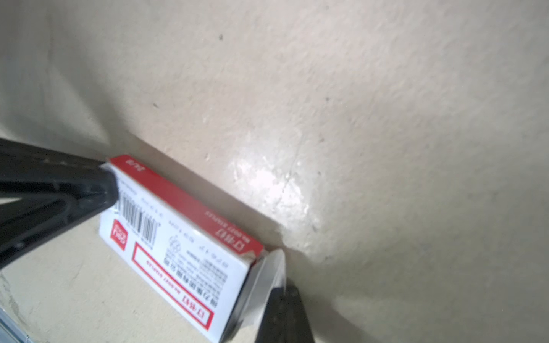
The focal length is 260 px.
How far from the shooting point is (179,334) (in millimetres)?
132

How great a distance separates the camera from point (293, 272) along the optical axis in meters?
0.10

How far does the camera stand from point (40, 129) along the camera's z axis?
0.440 ft

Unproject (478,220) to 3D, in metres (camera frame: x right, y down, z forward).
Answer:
(0.056, 0.012, 0.069)

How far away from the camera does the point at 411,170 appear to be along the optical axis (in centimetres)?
7.2

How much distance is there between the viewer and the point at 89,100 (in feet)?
0.38

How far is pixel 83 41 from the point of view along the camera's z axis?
4.24 inches

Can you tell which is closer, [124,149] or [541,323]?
[541,323]

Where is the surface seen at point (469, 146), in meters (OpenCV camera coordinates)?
(0.051, -0.006, 0.065)

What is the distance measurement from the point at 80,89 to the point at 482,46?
0.15 meters

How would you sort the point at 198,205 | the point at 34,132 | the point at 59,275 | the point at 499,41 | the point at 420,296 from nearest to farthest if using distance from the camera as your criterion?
the point at 499,41, the point at 420,296, the point at 198,205, the point at 34,132, the point at 59,275

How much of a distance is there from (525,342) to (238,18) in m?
0.12

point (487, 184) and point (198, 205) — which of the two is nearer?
point (487, 184)

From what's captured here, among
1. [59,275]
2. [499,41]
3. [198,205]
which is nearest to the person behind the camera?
[499,41]

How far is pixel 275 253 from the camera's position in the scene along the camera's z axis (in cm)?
9.5

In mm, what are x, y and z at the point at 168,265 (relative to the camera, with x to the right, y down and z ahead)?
(-40, 33, 101)

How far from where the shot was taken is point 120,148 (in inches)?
4.54

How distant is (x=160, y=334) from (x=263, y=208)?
0.10m

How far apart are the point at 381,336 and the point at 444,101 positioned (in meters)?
0.07

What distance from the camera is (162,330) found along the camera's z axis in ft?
0.45

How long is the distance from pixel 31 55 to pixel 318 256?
0.15m

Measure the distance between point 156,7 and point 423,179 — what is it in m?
0.10

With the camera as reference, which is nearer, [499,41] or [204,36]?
[499,41]
